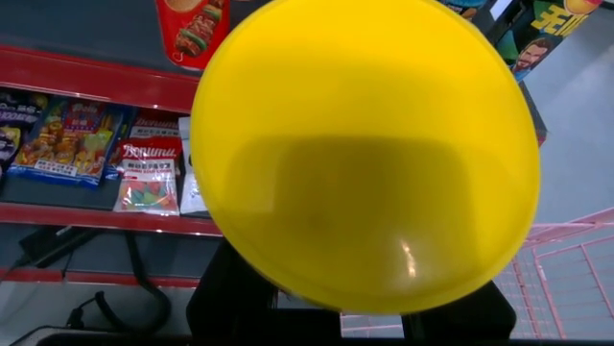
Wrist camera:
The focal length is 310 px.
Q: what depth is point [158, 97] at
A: 0.329 meters
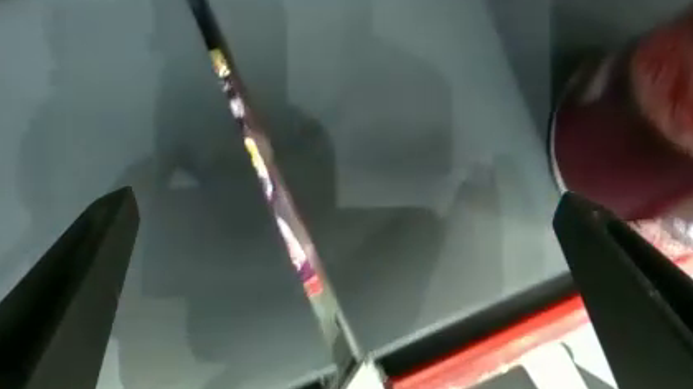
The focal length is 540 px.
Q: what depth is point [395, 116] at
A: 0.167 meters
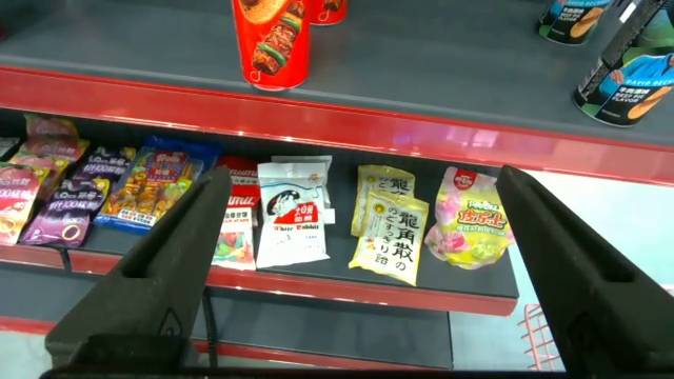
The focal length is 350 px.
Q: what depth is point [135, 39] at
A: 0.369 meters
